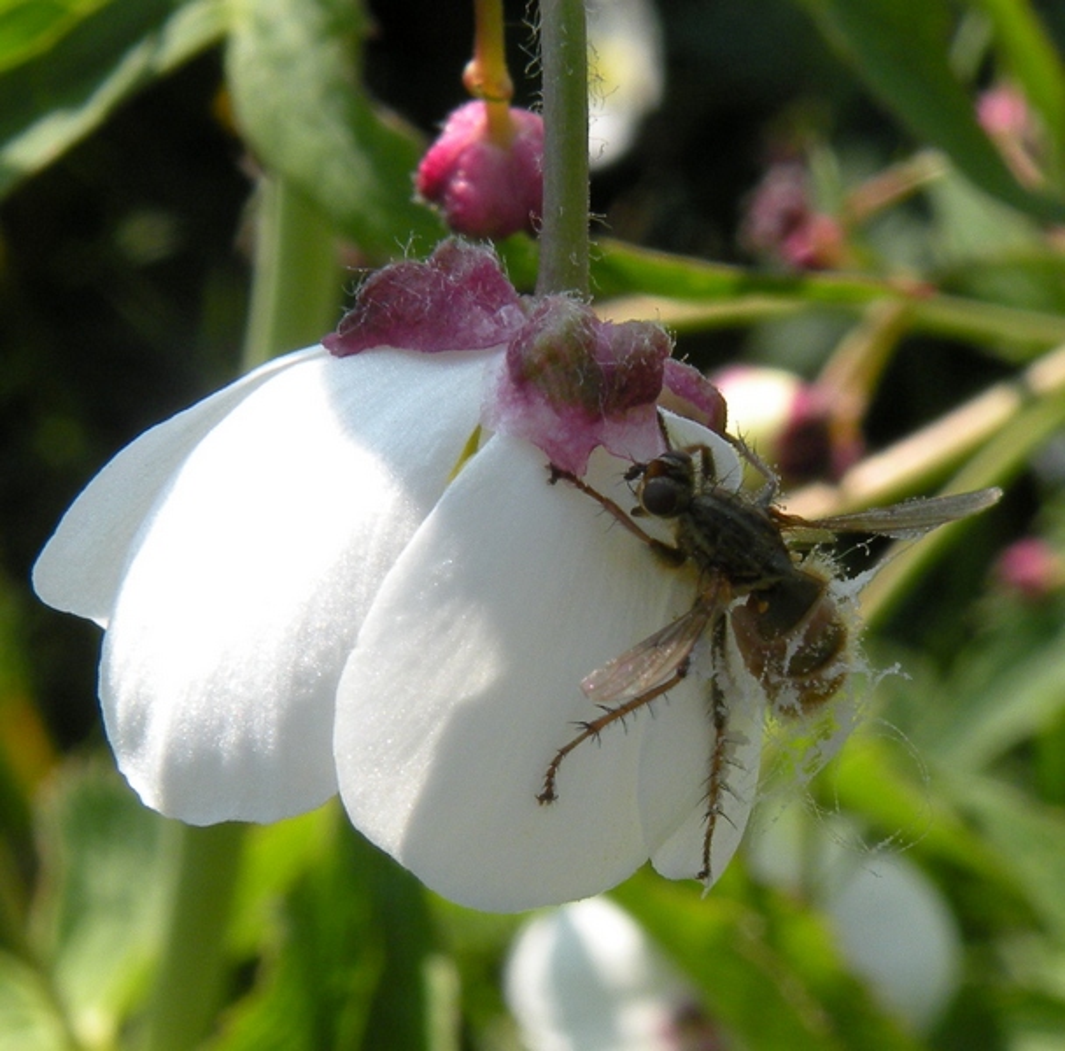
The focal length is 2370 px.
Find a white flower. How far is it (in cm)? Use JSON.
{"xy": [393, 627], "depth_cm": 5.2}
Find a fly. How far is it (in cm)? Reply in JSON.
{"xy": [738, 596], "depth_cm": 5.8}
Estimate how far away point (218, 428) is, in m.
0.055
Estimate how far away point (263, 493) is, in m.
0.053
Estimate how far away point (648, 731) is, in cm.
5.4
